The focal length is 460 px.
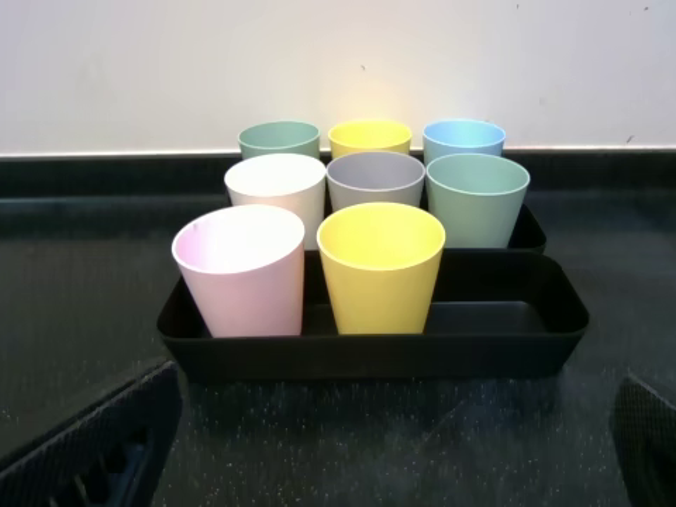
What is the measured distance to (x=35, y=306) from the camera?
1.219ft

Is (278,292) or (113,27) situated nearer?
(278,292)

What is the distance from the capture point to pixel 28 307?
1.215ft

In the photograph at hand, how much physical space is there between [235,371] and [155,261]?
0.178m

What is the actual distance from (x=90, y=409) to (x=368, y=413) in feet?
0.698

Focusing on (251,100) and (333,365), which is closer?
(333,365)

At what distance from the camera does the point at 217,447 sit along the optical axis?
258mm

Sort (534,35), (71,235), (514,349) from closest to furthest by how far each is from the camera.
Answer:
(514,349), (534,35), (71,235)

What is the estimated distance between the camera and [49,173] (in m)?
0.501

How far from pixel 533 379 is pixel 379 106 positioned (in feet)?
0.986

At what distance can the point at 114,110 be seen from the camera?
476 millimetres

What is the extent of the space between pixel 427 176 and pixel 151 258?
25.3 cm

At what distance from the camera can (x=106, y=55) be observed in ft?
1.471

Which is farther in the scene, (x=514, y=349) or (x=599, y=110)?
(x=599, y=110)

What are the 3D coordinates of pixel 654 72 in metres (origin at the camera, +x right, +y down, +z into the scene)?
(0.313, -0.179, 0.427)

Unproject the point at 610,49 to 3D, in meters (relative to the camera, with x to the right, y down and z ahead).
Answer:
(0.263, -0.196, 0.419)

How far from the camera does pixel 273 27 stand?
16.78 inches

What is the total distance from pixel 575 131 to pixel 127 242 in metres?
0.462

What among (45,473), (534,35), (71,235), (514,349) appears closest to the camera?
(45,473)

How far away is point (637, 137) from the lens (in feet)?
1.511

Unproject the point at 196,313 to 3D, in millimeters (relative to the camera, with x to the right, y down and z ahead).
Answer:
(-97, 41, 323)

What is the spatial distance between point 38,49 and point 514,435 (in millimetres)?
521

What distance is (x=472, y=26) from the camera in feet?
1.363
